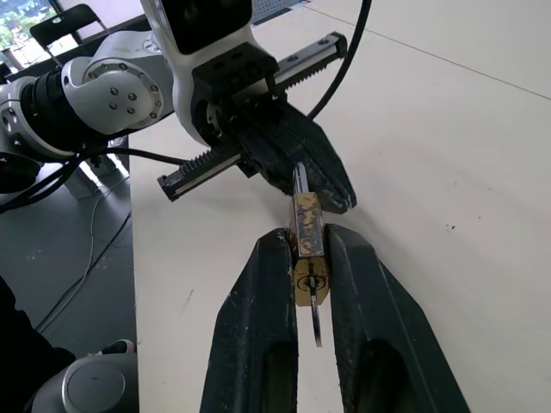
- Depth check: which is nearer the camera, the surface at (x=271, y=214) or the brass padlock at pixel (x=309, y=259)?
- The brass padlock at pixel (x=309, y=259)
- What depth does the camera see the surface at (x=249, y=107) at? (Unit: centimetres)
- 18.0 cm
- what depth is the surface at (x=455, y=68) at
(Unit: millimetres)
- 346 mm
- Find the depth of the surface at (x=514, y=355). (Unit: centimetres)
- 16.4 cm
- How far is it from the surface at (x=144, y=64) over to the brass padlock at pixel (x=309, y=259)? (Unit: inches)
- 7.7 in
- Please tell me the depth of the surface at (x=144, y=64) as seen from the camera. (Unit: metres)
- 0.222 m
